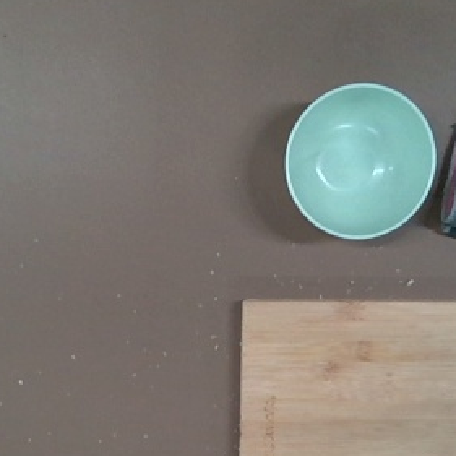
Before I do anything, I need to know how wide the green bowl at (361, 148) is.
about 11.8 cm
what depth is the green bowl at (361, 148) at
about 52.7 cm
